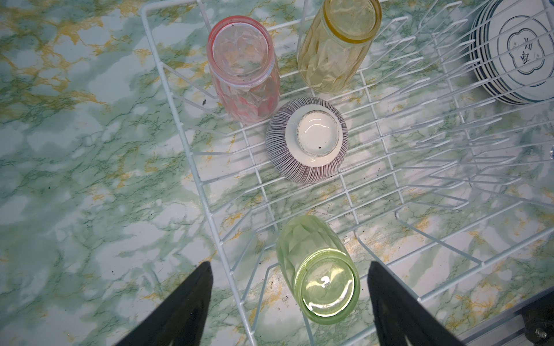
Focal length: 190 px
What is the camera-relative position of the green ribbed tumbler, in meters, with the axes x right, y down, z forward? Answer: (0.029, 0.098, 0.180)
